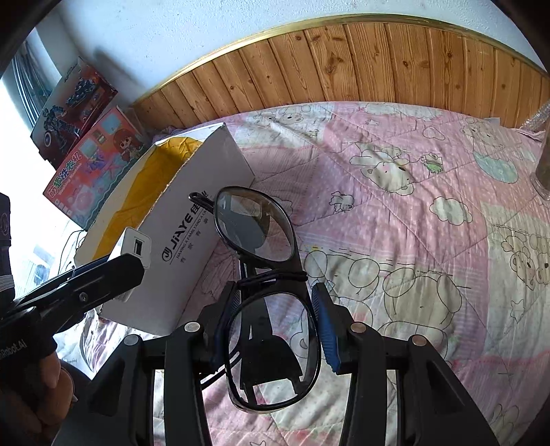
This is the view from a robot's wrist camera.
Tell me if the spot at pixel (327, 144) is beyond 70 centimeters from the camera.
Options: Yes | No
No
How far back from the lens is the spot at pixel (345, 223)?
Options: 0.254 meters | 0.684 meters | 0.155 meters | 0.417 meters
0.254 meters
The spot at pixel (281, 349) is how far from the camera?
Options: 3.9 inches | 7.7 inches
3.9 inches
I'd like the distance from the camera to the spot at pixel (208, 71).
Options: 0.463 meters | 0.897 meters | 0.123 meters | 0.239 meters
0.463 meters
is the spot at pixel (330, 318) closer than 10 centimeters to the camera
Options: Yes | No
Yes
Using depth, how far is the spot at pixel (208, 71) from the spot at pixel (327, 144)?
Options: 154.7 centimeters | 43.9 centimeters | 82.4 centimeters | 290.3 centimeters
43.9 centimeters
